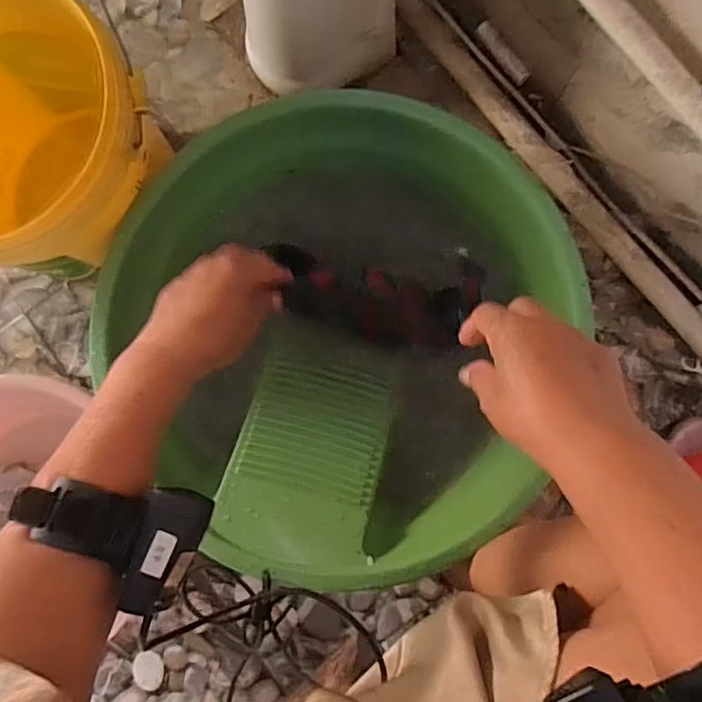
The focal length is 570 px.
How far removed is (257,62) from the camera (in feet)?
2.450

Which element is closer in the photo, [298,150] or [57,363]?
[298,150]

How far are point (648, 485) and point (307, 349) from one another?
43.0 centimetres

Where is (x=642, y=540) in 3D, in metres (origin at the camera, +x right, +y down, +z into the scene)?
(0.128, 0.083, 0.250)

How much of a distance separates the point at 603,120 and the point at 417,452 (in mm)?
449

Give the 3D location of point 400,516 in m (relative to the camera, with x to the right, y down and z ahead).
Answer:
(0.055, 0.182, 0.628)

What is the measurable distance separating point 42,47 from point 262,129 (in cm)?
28.1

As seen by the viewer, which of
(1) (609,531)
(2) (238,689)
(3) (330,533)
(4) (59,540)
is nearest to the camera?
(1) (609,531)

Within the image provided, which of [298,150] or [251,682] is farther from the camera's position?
[251,682]

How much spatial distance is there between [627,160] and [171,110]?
582 mm

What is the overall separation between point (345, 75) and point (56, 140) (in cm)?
37.9

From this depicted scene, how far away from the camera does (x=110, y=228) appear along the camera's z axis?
57.6 cm

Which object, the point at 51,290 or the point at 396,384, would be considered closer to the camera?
the point at 396,384

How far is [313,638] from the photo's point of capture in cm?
71.7

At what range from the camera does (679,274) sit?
2.327 ft

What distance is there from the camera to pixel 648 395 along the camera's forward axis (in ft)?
2.344

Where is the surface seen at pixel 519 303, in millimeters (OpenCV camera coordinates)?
(115, -32, 389)

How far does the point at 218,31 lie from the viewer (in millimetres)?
777

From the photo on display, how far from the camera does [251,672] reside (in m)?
0.700

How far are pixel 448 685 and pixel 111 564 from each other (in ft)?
0.671

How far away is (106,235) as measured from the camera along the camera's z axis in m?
0.575

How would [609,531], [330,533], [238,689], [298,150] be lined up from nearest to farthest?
[609,531]
[330,533]
[298,150]
[238,689]

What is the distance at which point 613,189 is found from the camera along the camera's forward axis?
742 mm
